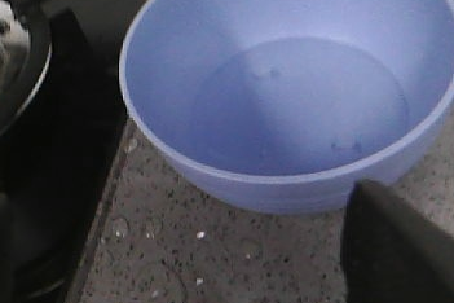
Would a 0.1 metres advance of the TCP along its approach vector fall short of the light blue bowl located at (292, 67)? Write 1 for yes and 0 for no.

1

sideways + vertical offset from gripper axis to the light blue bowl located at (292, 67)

Right 2.5 inches; down 2.1 inches

